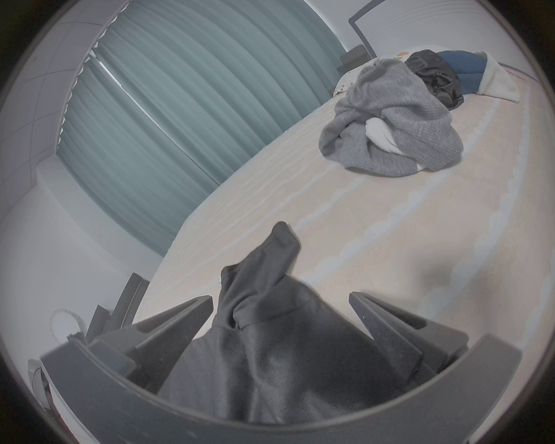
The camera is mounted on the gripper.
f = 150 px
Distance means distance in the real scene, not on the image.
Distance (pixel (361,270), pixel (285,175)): 27.9 cm
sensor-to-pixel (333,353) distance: 7.6 cm
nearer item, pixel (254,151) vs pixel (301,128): pixel (301,128)
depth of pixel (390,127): 13.5 cm
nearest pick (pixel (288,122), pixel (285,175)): pixel (285,175)
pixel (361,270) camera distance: 11.0 cm
